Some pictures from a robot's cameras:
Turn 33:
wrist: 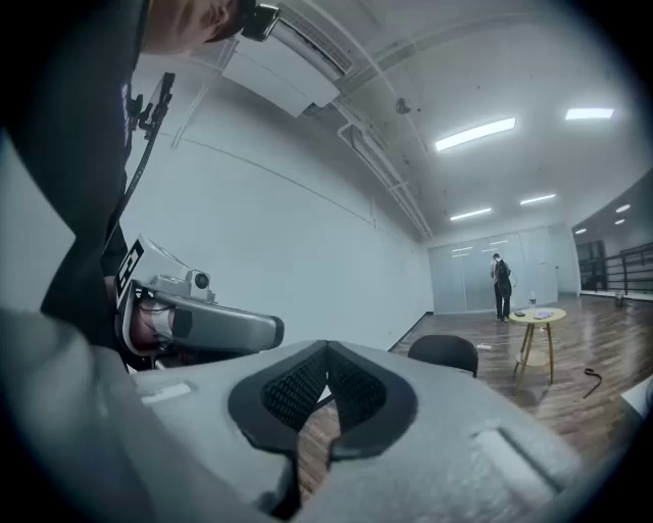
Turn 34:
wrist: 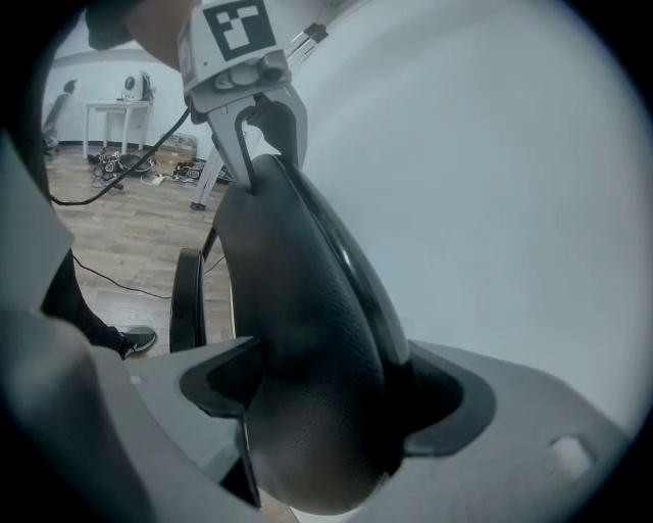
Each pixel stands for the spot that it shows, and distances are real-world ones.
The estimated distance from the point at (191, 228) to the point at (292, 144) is 153 centimetres.
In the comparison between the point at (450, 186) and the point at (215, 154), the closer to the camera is the point at (450, 186).
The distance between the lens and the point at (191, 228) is 109 centimetres.
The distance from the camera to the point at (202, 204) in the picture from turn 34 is 125 centimetres.
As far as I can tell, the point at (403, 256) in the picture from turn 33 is 317 centimetres from the camera.
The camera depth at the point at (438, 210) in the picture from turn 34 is 14 centimetres.
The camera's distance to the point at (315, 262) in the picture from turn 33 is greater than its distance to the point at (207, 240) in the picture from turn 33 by 61 centimetres.
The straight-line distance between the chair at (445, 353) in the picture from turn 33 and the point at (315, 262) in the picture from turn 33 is 119 centimetres.
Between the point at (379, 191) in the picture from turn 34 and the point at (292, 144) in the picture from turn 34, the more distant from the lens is the point at (379, 191) in the picture from turn 34.
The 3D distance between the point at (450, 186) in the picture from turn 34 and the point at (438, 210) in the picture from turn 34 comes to 3 centimetres.
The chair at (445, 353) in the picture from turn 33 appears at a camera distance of 70 centimetres.
